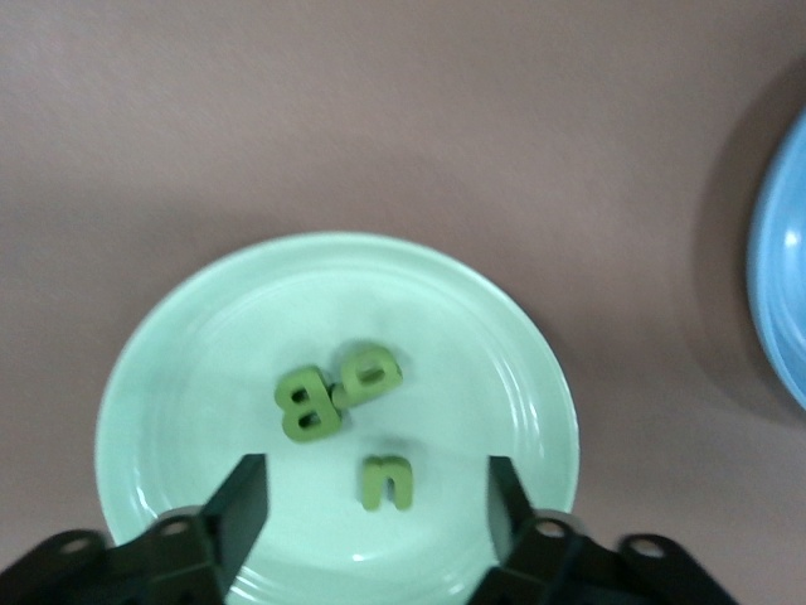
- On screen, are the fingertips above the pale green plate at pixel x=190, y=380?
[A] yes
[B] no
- B
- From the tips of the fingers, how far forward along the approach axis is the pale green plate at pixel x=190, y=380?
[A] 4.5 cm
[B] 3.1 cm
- A
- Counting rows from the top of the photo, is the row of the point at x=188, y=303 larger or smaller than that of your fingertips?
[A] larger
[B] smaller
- B
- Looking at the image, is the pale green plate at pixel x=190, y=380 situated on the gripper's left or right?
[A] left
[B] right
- A
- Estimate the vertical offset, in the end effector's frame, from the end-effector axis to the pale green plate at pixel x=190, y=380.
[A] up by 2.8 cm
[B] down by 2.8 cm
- A
